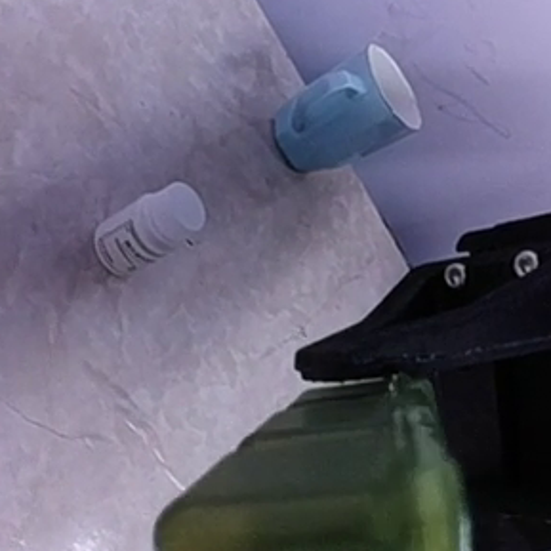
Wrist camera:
Would it be a mistake to describe the white bottle seen at (164, 222) as being to the right of the blue mug in this photo?
yes
If this photo were placed immediately to the right of another photo, would the white bottle seen at (164, 222) be closer to the join than to this photo's outer edge?
yes
In top-left-origin pixel coordinates, is the y of the blue mug minus the y of the white bottle seen at (164, 222) positive or negative?
negative
In a camera coordinate system whose z axis points into the scene, would the blue mug sit at a lower z than the white bottle seen at (164, 222)?
no
Suppose a lens blur is added that grows stronger with distance from the camera. Which of the white bottle seen at (164, 222) or the blue mug would be more blurred?
the blue mug
